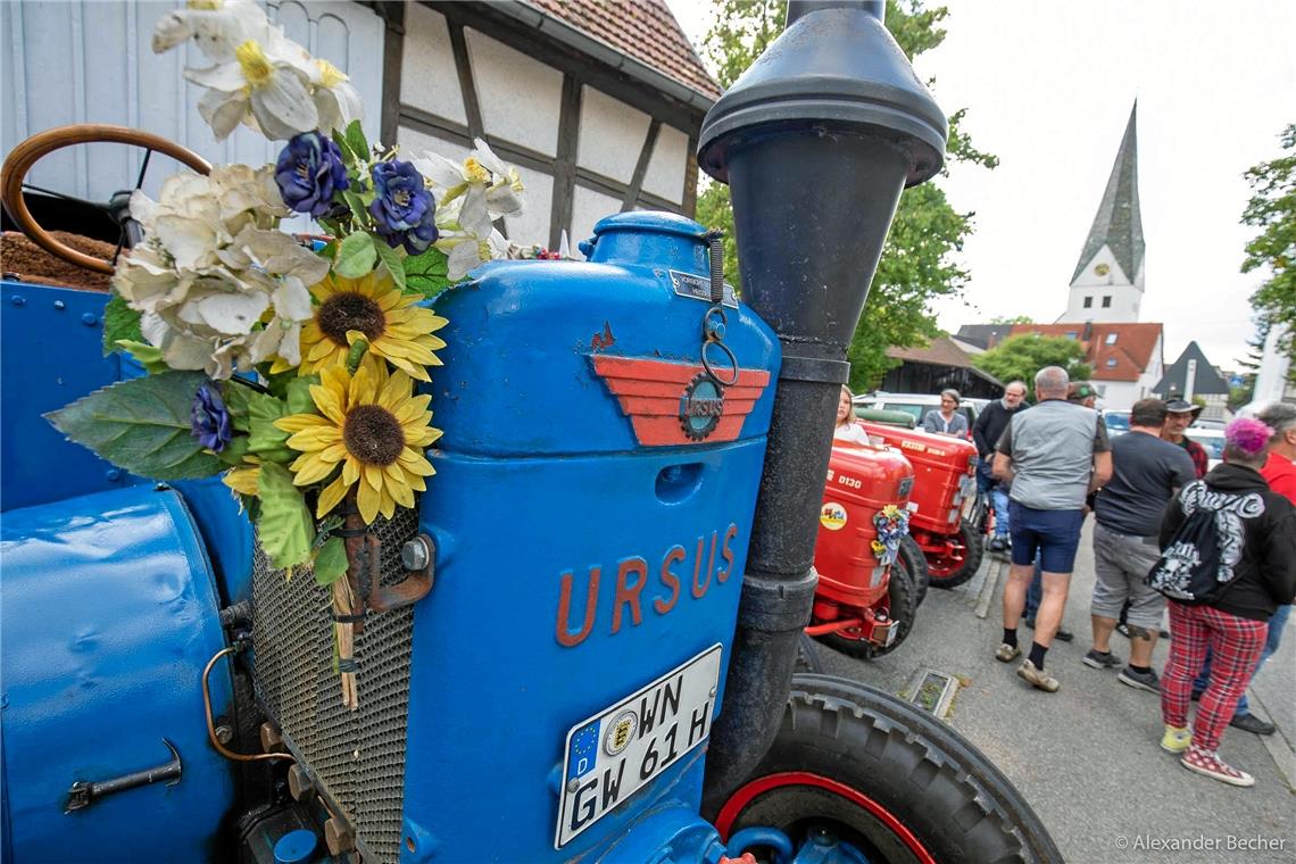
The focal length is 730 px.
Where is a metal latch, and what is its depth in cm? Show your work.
Position in the image: (123, 782)
Edge pixels: (67, 800), (179, 763)
Span in pixels = √((179 − 67)² + (800 − 763)²) = 118 px
Real span ≈ 18.7 cm
Depth = focal length × real span / span in pixels = 730 × 18.7 / 118 = 115.7 cm
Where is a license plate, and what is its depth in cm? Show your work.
Position in the image: (634, 741)
Edge pixels: (554, 839), (720, 661)
Span in pixels = √((720 − 554)² + (839 − 661)²) = 243 px
Real span ≈ 41.3 cm
Depth = focal length × real span / span in pixels = 730 × 41.3 / 243 = 124.1 cm
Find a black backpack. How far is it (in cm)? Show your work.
Position in the image: (1204, 546)
Edge pixels: (1176, 600), (1230, 495)
Span in pixels = √((1230 − 1176)² + (600 − 495)²) = 118 px
Real span ≈ 44.2 cm
Depth = focal length × real span / span in pixels = 730 × 44.2 / 118 = 273.4 cm
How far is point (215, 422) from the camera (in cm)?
98.4
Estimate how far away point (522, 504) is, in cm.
105.7
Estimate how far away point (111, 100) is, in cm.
337.3
